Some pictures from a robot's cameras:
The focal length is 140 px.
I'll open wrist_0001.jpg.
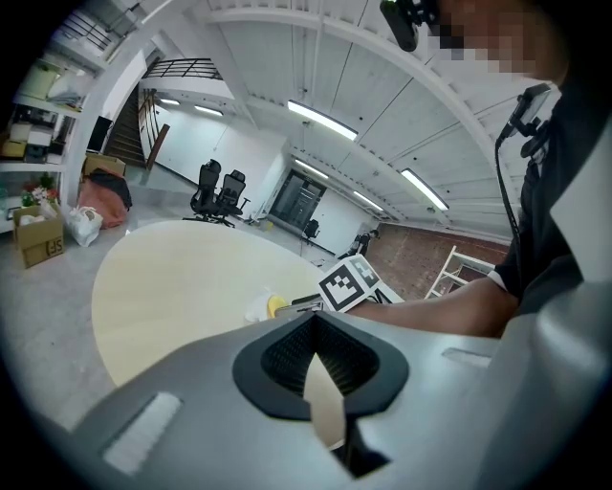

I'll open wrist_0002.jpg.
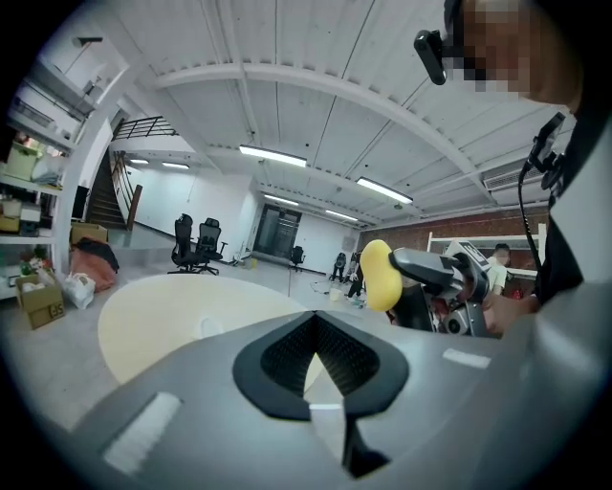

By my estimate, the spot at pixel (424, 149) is 1.6 m from the camera.
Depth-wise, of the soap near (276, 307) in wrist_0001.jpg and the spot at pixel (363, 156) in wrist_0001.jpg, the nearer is the soap near (276, 307) in wrist_0001.jpg.
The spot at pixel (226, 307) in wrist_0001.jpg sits 0.3 m from the camera.
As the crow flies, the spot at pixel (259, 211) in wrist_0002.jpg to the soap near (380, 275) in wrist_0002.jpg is 5.2 m.
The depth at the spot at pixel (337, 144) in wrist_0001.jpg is 3.0 m.
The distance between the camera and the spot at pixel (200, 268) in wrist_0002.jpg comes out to 2.5 m.
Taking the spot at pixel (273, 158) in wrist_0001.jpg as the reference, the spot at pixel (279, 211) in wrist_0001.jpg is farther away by 1.1 m.
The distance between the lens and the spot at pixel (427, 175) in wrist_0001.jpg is 2.2 m.
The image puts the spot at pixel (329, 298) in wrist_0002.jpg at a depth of 3.5 m.
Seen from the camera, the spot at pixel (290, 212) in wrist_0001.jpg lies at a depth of 4.8 m.
